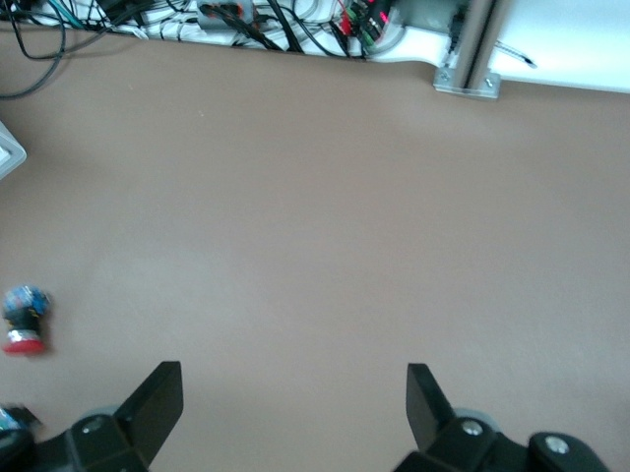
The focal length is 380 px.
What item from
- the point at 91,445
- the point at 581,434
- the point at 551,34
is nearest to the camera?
the point at 91,445

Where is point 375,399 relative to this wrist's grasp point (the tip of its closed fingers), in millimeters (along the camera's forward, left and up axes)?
(236, -71, -106)

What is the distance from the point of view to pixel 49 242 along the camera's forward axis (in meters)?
0.516

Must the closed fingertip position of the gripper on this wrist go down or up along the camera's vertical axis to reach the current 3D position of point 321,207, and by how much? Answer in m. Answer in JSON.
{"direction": "up", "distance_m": 0.103}

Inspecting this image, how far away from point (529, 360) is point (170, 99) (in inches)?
23.02

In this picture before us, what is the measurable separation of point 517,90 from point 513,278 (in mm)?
259

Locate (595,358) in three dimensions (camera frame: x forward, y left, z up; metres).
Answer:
(0.388, -0.284, -0.121)

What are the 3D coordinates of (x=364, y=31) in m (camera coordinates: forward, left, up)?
(0.554, -0.068, 0.305)

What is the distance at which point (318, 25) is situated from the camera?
0.586 m

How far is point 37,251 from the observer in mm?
514

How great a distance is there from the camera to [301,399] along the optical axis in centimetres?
41.0

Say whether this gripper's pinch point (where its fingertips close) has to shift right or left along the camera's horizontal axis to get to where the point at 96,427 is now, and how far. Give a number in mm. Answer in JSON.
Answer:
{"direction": "left", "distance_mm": 51}

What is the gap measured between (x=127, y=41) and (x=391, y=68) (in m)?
0.438

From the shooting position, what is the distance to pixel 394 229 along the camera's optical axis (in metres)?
0.461

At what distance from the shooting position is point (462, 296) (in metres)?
0.425

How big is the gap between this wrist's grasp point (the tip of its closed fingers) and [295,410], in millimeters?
271

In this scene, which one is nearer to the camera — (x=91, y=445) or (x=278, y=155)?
(x=91, y=445)

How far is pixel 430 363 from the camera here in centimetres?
40.6

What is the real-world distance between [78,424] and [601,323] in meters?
0.470

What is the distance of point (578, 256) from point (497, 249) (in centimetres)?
8.6

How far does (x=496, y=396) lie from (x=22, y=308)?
1.804 feet

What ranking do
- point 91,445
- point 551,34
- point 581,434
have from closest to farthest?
point 91,445 < point 581,434 < point 551,34

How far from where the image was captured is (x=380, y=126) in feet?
1.676

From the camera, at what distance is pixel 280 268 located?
1.515ft

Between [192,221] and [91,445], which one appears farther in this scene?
[192,221]

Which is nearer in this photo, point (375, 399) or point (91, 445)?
point (91, 445)

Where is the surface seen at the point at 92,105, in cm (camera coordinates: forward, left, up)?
(59.0, 35.2, 21.0)
